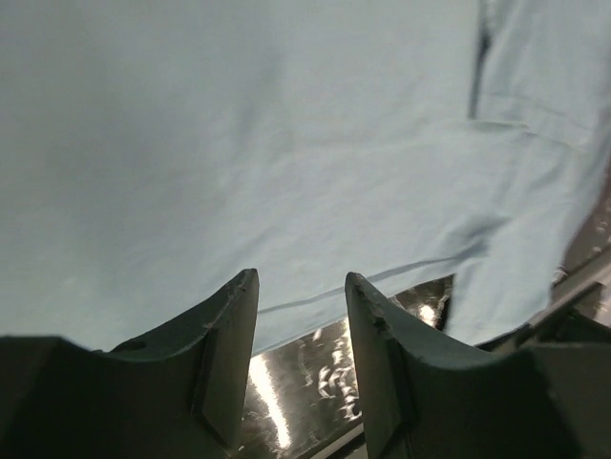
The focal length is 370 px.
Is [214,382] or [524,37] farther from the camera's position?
[524,37]

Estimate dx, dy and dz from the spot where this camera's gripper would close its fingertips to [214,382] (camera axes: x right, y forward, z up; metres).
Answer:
(-0.019, -0.066, -0.014)

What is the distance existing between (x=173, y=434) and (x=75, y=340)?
0.587 ft

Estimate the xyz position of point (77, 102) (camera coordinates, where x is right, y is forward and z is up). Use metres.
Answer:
(-0.109, 0.175, 0.062)

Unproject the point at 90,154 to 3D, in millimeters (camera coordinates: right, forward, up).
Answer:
(-108, 184, 39)

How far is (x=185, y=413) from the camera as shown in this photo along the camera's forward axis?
6.5 cm

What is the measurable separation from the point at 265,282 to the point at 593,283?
0.535 metres

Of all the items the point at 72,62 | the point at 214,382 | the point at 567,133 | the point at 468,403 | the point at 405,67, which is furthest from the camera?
the point at 567,133

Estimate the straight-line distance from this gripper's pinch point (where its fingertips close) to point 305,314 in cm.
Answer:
14.2

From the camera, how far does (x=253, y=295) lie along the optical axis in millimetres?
139

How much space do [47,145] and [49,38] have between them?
4.7cm

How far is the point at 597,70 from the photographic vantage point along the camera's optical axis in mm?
379

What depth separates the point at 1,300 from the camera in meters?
0.184

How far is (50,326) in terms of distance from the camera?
19.8 cm

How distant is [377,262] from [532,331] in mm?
324

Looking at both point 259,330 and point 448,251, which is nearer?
point 259,330

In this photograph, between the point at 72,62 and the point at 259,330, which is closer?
the point at 72,62

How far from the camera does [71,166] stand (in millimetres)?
181

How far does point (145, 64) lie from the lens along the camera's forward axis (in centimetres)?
18.4

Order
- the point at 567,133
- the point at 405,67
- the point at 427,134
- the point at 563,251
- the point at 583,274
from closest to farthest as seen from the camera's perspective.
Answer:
the point at 405,67 → the point at 427,134 → the point at 567,133 → the point at 563,251 → the point at 583,274

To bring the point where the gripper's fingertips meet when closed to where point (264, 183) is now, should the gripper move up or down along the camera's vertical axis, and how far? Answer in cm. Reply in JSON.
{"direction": "up", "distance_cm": 5.1}

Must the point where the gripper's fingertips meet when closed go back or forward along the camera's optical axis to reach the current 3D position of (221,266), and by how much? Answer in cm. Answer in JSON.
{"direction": "forward", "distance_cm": 8.9}

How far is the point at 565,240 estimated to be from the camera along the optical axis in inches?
18.02

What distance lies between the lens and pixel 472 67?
0.292m

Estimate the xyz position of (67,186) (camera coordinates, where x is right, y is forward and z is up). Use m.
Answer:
(-0.119, 0.183, 0.023)

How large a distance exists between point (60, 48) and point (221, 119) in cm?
7.9

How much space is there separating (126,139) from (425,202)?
22.8 cm
